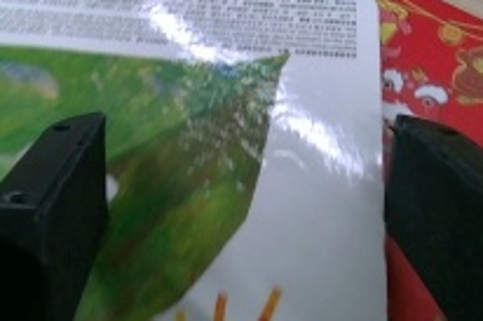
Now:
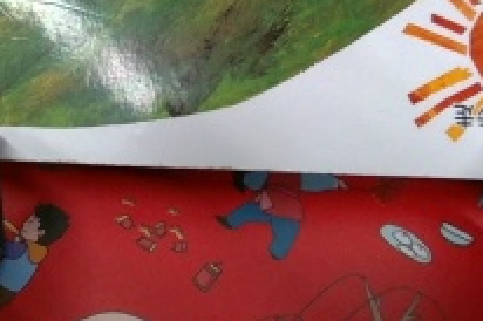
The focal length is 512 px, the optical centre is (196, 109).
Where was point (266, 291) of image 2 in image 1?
out of view
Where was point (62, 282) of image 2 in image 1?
out of view
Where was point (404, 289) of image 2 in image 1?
out of view
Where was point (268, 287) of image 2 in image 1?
out of view
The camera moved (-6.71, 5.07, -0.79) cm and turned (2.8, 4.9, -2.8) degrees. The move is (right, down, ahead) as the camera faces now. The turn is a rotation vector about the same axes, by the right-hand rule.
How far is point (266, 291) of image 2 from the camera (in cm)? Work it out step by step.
Match in image 1: out of view, so can't triangulate
Depth by eye: about 9.0 cm
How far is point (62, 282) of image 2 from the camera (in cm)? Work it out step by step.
Match in image 1: out of view, so can't triangulate
Depth by eye: about 9.1 cm
